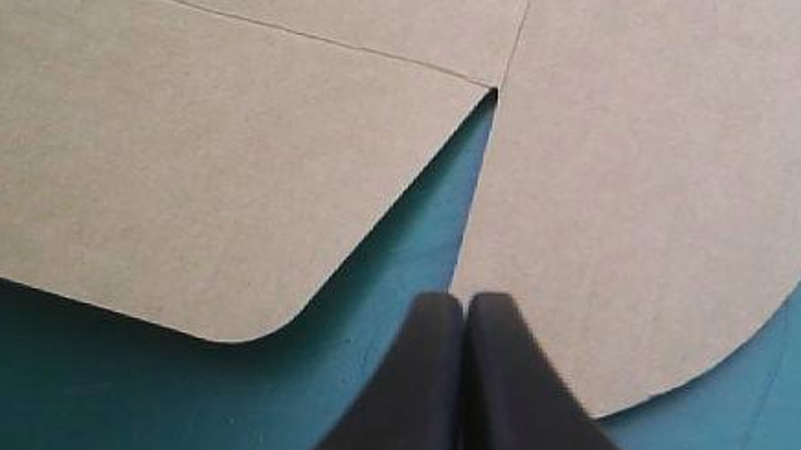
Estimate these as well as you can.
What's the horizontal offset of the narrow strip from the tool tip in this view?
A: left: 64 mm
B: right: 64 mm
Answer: B
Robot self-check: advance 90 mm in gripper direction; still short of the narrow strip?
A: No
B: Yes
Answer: B
